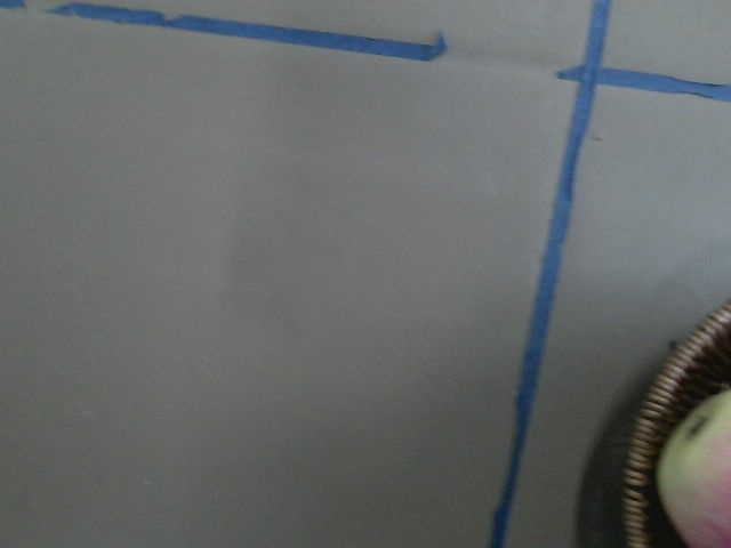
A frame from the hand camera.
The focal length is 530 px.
Looking through the camera, point (400, 469) is about 309 millimeters away.
The depth of point (143, 202) is 330 millimeters.
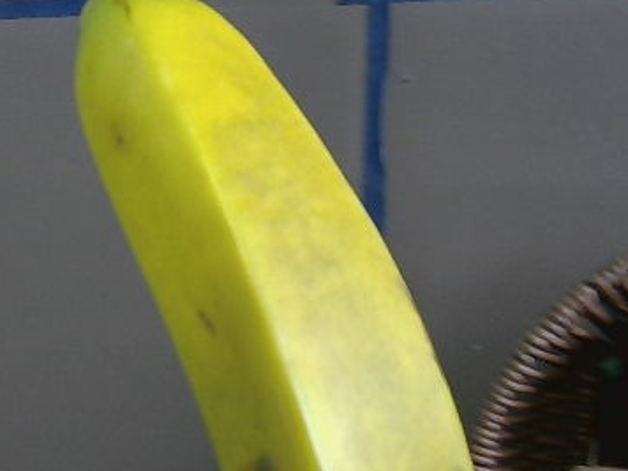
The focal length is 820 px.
Looking through the camera, point (332, 276) is about 124 millimeters away.
The depth of point (581, 328) is 282 millimeters.
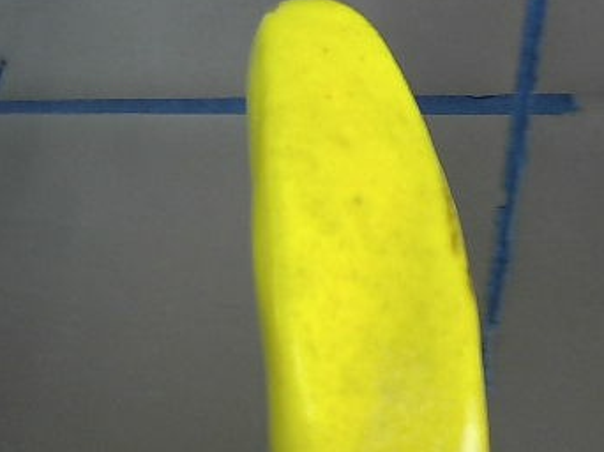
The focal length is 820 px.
Looking through the camera, point (166, 255) is about 476 millimeters away.
The depth of point (412, 297) is 123 millimeters.
